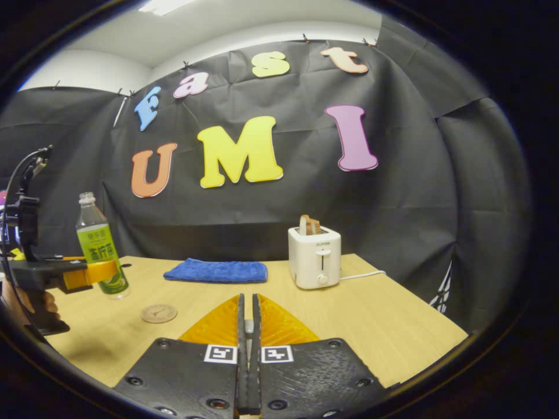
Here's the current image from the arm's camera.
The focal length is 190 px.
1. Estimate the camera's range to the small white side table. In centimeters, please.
Not visible.
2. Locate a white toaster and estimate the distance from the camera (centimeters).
(314, 258), 44.8 cm
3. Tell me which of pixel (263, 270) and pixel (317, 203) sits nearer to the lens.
Pixel (263, 270).
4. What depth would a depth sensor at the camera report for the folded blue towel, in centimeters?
56.0 cm.
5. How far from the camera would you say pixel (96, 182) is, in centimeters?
71.7 cm.
